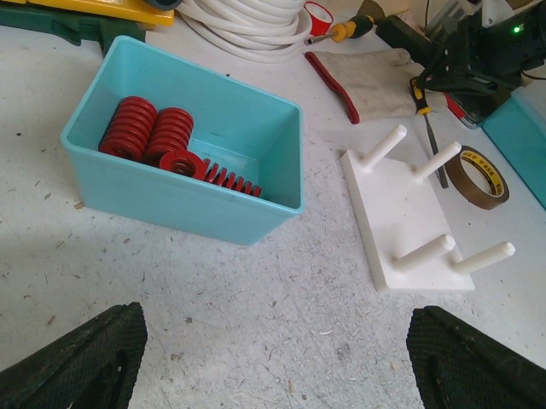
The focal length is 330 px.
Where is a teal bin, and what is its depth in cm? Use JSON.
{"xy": [247, 129], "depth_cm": 28.7}
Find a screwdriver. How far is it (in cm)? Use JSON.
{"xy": [359, 25], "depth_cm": 54.1}
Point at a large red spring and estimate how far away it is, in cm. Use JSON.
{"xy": [125, 138], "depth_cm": 23.0}
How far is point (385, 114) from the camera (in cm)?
45.5
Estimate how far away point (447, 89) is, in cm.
44.7
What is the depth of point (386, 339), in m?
0.280
